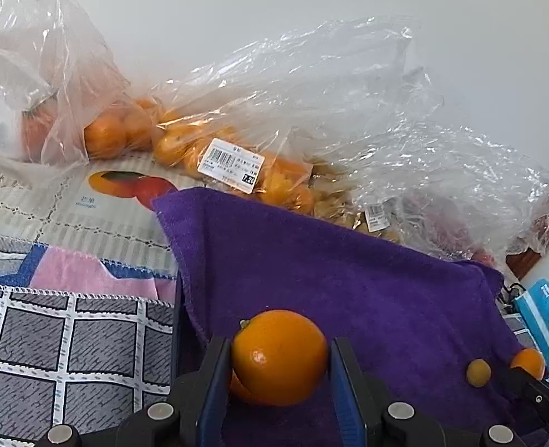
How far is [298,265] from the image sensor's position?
265 mm

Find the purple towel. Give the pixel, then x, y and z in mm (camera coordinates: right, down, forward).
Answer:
(341,274), at (57, 43, 283)

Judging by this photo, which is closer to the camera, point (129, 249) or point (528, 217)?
point (129, 249)

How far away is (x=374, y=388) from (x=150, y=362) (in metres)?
0.126

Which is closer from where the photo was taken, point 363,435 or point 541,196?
point 363,435

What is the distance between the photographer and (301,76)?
306mm

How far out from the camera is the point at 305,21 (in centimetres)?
32.7

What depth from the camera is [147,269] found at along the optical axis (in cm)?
21.0

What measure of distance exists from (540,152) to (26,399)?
74.1 cm

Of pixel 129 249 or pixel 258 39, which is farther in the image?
pixel 258 39

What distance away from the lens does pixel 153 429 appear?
0.064 m

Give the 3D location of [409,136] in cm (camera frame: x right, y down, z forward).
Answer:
(14.4, -9.5, 33.9)

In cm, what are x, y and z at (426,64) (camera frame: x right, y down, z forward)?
(19.2, -20.9, 37.2)

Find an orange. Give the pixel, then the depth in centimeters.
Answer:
(280,356), 10.2 centimeters

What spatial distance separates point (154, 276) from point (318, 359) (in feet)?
0.447

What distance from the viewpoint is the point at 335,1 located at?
1.037ft

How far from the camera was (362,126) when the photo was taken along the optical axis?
349 mm

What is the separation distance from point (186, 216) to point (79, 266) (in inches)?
3.01

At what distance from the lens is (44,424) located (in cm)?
10.7
